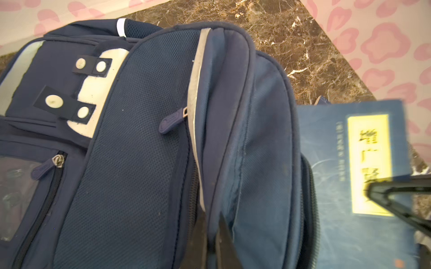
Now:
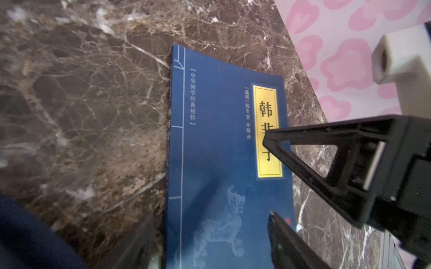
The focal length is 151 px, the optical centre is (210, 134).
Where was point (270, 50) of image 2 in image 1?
[308, 48]
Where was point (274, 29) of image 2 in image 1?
[312, 35]
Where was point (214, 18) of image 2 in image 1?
[272, 42]
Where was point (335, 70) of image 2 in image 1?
[373, 48]
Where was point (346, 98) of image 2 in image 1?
[388, 67]
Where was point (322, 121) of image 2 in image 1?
[359, 87]
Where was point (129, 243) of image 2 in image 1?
on the gripper
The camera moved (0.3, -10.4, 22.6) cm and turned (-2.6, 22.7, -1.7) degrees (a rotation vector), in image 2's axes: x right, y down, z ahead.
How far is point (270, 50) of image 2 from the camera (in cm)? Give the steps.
Match in image 1: (308, 48)
Lens distortion: small, but non-square pixels can throw off triangulation
Estimated depth ≈ 23.2 cm
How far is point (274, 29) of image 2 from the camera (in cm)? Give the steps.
Match in image 1: (312, 35)
Lens distortion: small, but non-square pixels can throw off triangulation
Estimated depth ≈ 25.1 cm
